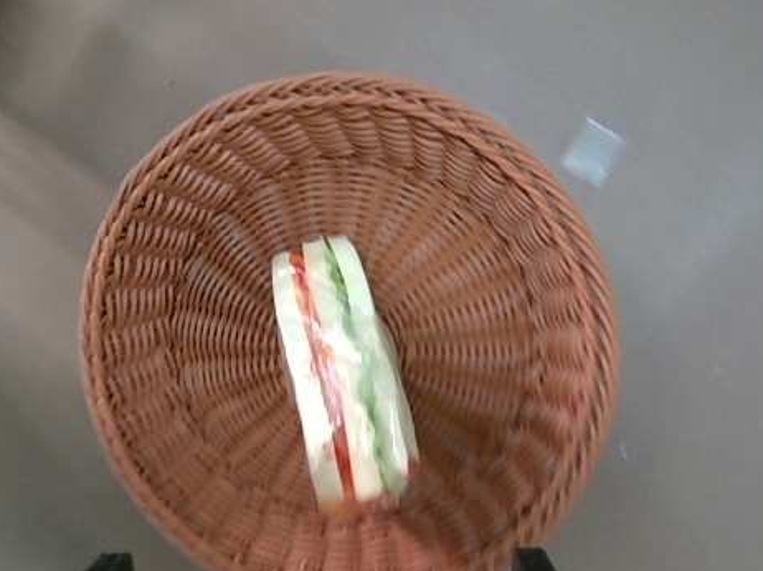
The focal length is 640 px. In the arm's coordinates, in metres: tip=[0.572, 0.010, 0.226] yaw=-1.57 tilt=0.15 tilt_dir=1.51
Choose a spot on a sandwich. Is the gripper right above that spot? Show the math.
Sandwich: pixel (341, 373)
Spot straight below the gripper: (384, 387)
Gap right in the picture ≈ -0.020 m
Gap up in the picture ≈ 0.006 m
Picture right, in the arm's axes = (cos(yaw), sin(yaw)) = (cos(-1.57), sin(-1.57)) = (0.001, -1.000)
Picture up, in the arm's axes = (-sin(yaw), cos(yaw)) = (1.000, 0.001)
Move = gap right × picture right + gap up × picture up = -0.020 × (0.001, -1.000) + 0.006 × (1.000, 0.001) = (0.006, 0.020) m
Target = tip + move = (0.572, 0.010) + (0.006, 0.020) = (0.578, 0.030) m
Distance to move = √(0.006² + 0.020²) = 0.021 m
Lined up (within 0.02 m)? 0.021 ≥ 0.02, so no
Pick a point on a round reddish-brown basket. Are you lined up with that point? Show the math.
Round reddish-brown basket: pixel (496, 250)
Spot straight below the gripper: (384, 387)
Gap right in the picture ≈ 0.055 m
Gap up in the picture ≈ 0.061 m
Picture right, in the arm's axes = (cos(yaw), sin(yaw)) = (cos(-1.57), sin(-1.57)) = (0.001, -1.000)
Picture up, in the arm's axes = (-sin(yaw), cos(yaw)) = (1.000, 0.001)
Move = gap right × picture right + gap up × picture up = 0.055 × (0.001, -1.000) + 0.061 × (1.000, 0.001) = (0.061, -0.055) m
Target = tip + move = (0.572, 0.010) + (0.061, -0.055) = (0.633, -0.045) m
Distance to move = √(0.061² + (-0.055)²) = 0.082 m
Lined up (within 0.02 m)? 0.082 ≥ 0.02, so no
